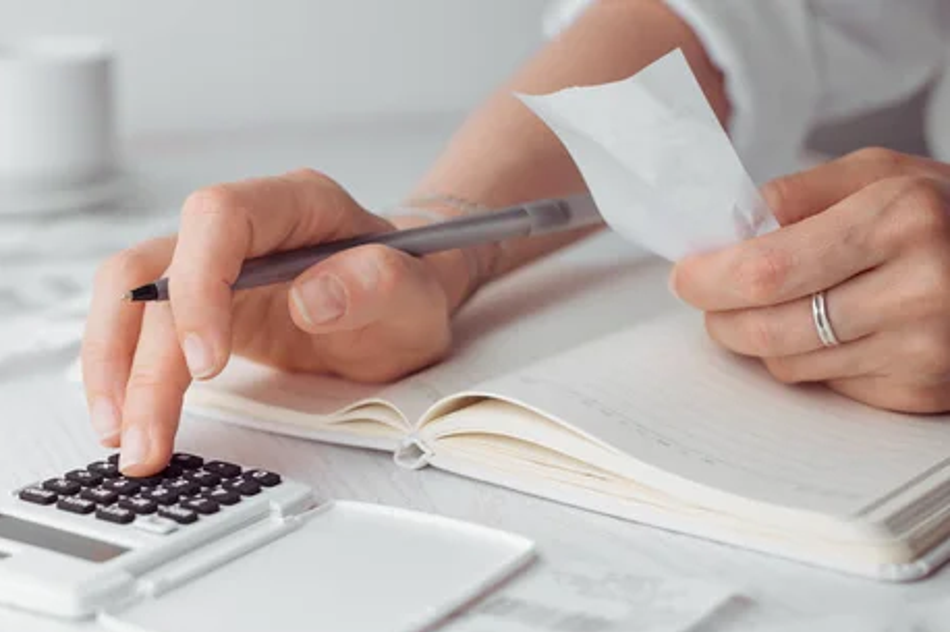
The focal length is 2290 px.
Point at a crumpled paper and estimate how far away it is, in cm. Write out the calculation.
Pixel: (658, 160)
Opposite edges: (571, 88), (749, 237)
Apparent span = √((749 - 571)² + (237 - 88)²) = 232 px
Physical span ≈ 6.0 cm
Distance from the camera = focal length · physical span / apparent span = 2290 · 6.0 / 232 = 59.2 cm
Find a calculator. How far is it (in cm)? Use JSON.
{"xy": [220, 564], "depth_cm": 53.2}
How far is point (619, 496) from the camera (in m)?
0.56
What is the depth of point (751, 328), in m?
0.61
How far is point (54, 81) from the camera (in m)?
0.88
